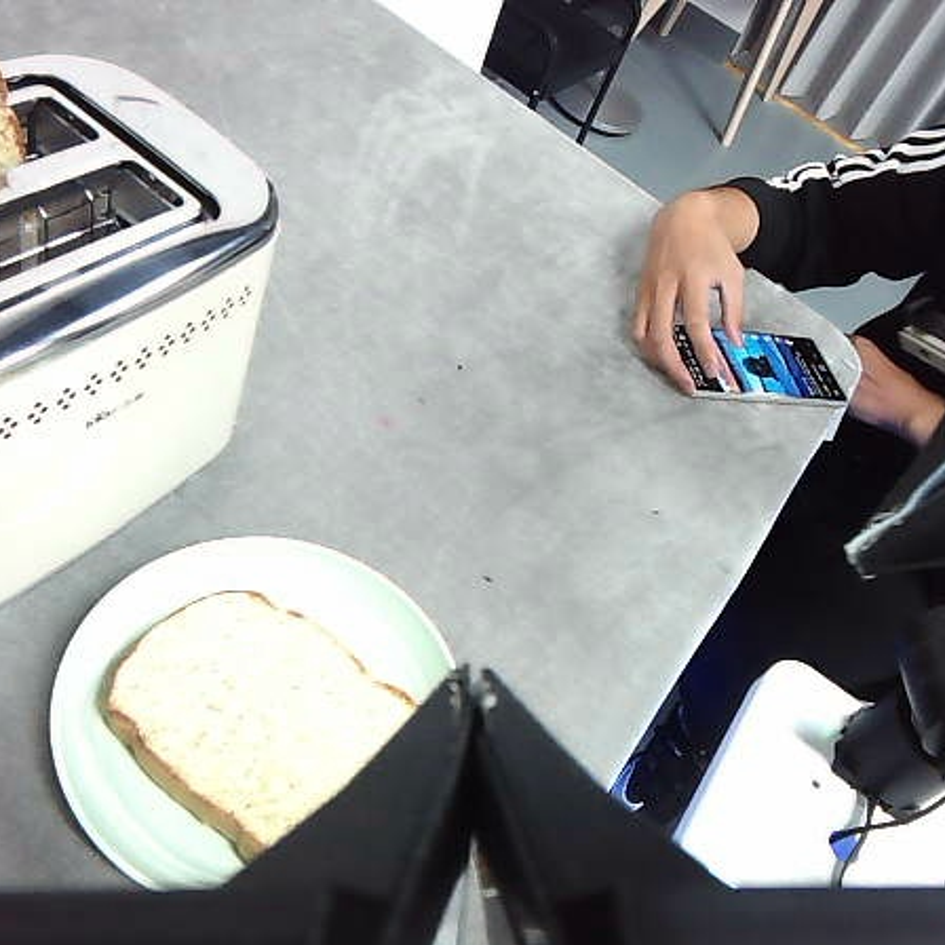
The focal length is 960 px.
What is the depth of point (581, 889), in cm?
7.6
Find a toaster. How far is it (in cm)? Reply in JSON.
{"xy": [13, 374], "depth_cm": 35.0}
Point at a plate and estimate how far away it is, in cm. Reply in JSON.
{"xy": [140, 827], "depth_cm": 43.4}
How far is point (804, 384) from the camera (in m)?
0.83
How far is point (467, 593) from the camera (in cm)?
58.0
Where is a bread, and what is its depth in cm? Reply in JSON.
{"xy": [247, 711], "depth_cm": 47.1}
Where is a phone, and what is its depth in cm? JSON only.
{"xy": [777, 368], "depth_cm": 83.1}
